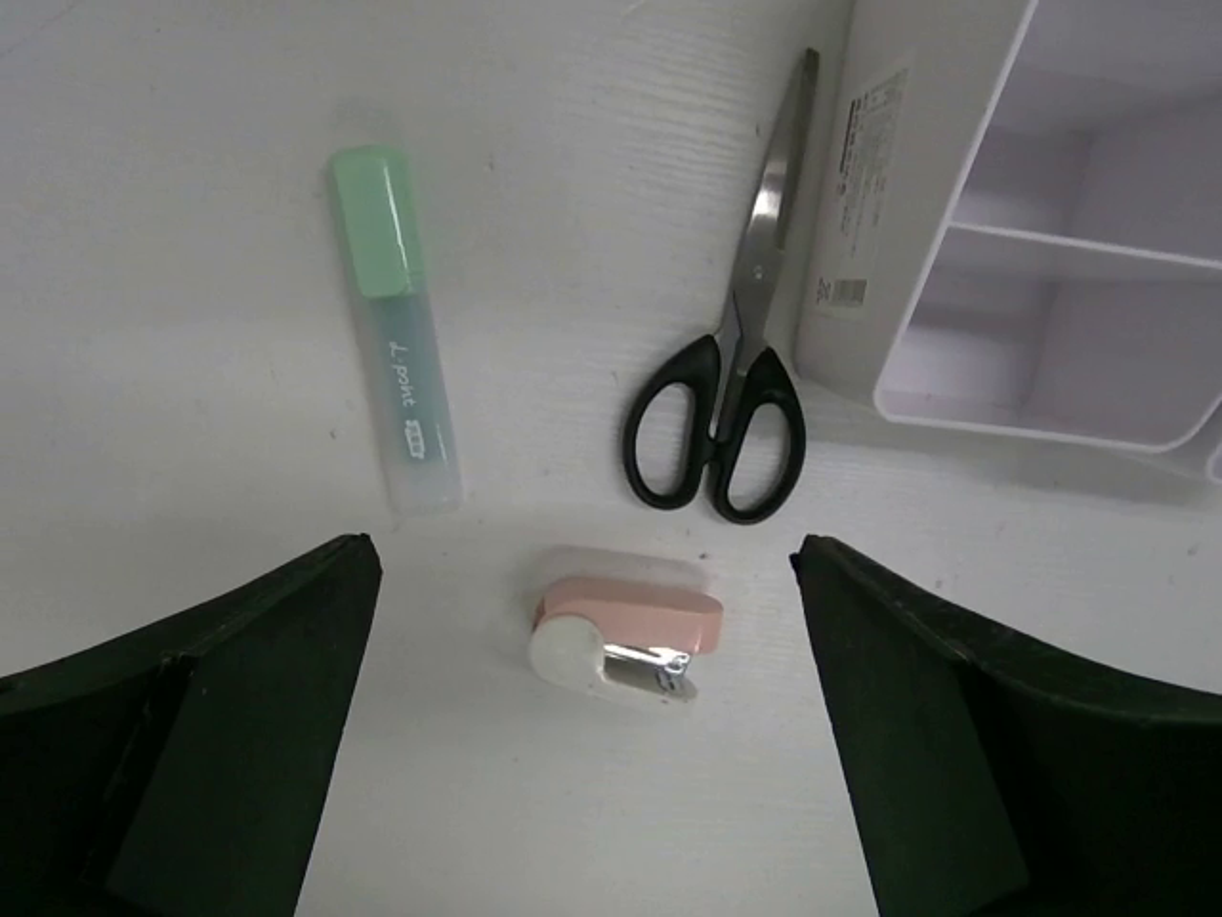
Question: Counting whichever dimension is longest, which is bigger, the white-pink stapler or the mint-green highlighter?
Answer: mint-green highlighter

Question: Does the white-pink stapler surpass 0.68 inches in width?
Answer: Yep

